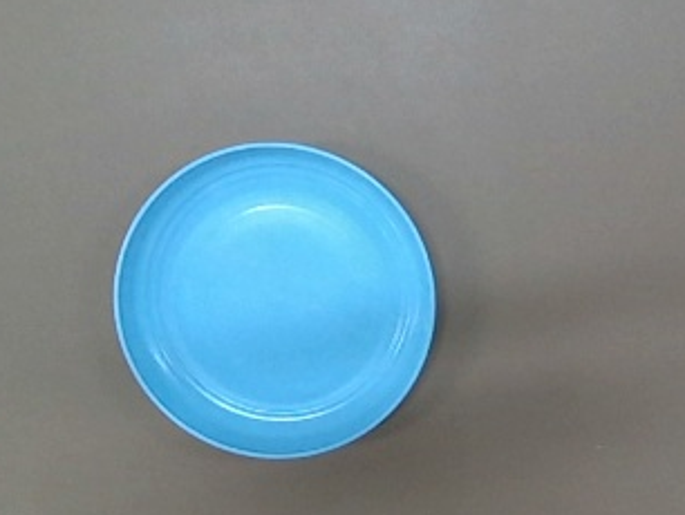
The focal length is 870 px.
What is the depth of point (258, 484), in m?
0.57
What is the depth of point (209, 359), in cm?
55.5
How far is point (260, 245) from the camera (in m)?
0.55
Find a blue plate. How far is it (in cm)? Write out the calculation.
Pixel: (274, 296)
Edge pixels: (115, 301), (435, 301)
Size in the image = 435 - 115 = 320 px
Physical size: about 19.7 cm
Distance = focal length * physical size / size in the image = 870 * 19.7 / 320 = 53.6 cm
